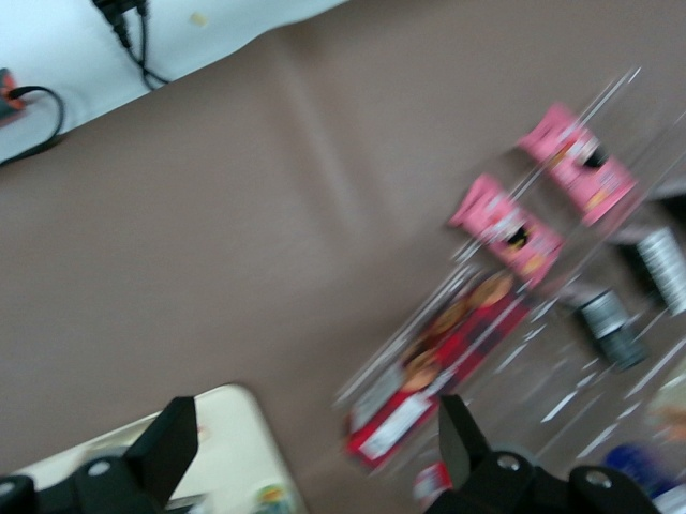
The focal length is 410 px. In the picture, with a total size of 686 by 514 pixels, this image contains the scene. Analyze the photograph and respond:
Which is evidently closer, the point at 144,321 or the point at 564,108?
the point at 564,108

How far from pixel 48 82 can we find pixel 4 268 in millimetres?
252

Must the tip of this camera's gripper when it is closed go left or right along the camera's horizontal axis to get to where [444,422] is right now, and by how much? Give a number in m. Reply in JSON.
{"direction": "right", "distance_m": 0.040}

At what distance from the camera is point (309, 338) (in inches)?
20.66

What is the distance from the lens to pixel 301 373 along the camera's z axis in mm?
527

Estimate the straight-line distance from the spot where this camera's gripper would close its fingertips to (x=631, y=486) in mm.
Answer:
98

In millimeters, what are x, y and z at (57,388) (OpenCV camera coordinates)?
(-389, 175, 547)

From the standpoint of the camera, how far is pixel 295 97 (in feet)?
1.689

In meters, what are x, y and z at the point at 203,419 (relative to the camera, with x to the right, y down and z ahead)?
(-0.188, 0.210, 0.534)

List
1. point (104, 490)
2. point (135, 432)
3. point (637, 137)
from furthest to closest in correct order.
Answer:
point (135, 432) > point (637, 137) > point (104, 490)

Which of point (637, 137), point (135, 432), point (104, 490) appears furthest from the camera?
point (135, 432)

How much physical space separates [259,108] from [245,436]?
42.0 centimetres

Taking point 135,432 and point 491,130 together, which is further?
point 135,432

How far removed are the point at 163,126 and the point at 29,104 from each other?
0.601 ft

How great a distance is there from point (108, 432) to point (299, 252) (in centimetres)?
35.3

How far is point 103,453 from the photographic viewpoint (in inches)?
21.43

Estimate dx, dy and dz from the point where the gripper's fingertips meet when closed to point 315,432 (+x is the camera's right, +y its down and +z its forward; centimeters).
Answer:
(-3.1, 17.1, 37.4)

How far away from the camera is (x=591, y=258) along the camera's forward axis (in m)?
0.490

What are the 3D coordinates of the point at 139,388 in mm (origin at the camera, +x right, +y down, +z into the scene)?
(-274, 173, 541)

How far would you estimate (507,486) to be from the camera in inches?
3.39

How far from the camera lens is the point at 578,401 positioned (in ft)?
1.591

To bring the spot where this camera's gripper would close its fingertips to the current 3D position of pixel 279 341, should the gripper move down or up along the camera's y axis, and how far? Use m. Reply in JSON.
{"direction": "down", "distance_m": 0.053}

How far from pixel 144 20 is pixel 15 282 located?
0.383 metres

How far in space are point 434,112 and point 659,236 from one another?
273 millimetres

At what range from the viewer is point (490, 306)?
1.313ft

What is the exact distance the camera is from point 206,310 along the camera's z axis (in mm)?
532
